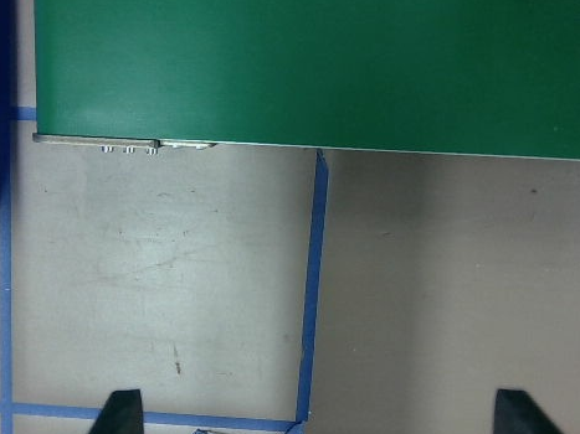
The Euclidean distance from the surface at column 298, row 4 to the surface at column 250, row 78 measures five centimetres.
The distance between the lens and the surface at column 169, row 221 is forty-four centimetres.
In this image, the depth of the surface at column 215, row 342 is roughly forty-six centimetres.
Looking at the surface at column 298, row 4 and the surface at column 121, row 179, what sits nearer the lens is the surface at column 298, row 4.
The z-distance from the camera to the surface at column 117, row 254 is forty-five centimetres.
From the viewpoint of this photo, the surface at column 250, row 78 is thirty-five centimetres away.
